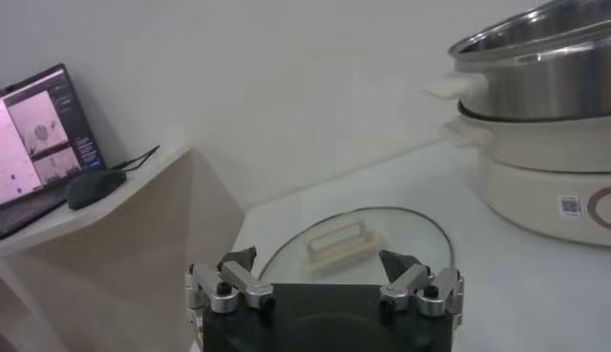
range to the point at column 312, row 69: 65.8 cm
range to the point at column 436, row 195: 51.8 cm
range to the point at column 541, row 13: 41.9 cm
